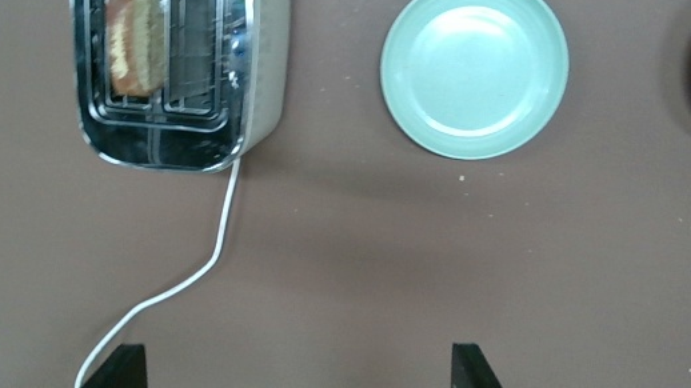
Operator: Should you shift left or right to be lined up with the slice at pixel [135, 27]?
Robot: Left
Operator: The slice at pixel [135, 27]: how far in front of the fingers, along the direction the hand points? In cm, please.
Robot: Approx. 23.5 centimetres
